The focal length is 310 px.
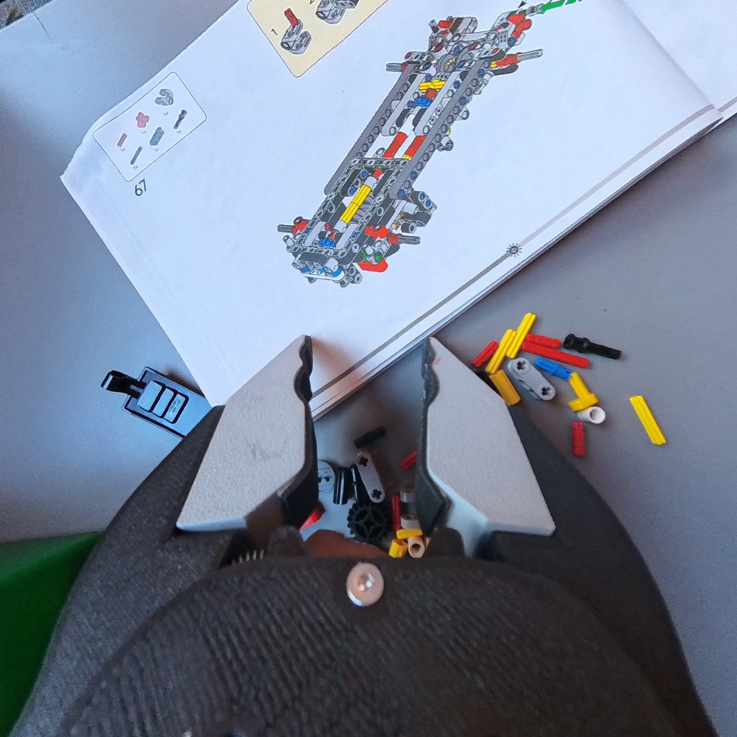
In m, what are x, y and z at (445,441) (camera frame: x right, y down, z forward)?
(0.020, 0.019, 0.081)

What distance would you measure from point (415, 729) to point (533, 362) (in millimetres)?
144

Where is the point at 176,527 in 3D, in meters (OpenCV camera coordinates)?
(-0.038, 0.032, 0.062)

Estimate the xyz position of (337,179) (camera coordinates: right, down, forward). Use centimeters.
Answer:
(-1.6, -9.6, 15.7)

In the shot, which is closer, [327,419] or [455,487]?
[455,487]

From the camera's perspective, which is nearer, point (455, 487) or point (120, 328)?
point (455, 487)

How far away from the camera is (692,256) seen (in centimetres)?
14.9

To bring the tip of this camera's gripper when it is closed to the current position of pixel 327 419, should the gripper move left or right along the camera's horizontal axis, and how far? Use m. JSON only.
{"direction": "left", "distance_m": 0.020}

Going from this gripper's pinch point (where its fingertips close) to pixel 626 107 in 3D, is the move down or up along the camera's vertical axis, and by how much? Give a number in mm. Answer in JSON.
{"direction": "up", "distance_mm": 99}

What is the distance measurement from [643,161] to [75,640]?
225mm

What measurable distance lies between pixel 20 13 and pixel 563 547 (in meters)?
0.36

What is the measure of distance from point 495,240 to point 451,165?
44mm

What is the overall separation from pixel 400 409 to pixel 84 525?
0.571 ft

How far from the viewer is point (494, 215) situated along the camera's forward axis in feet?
0.48

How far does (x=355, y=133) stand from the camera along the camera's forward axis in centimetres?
15.7

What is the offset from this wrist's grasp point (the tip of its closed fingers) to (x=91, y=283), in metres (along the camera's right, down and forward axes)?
(-0.149, -0.031, 0.015)

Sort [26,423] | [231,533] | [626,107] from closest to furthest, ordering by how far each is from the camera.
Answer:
[231,533], [626,107], [26,423]

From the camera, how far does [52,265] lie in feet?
0.55

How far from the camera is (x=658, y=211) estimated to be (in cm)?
15.1

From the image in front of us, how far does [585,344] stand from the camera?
5.67 inches

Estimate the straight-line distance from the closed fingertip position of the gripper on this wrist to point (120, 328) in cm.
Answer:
13.3

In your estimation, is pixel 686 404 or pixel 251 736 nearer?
pixel 251 736

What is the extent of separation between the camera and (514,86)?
147mm

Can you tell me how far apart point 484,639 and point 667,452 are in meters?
0.16

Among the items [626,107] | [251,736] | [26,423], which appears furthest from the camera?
[26,423]

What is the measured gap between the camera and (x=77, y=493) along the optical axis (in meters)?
0.16

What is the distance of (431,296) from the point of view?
14.9cm
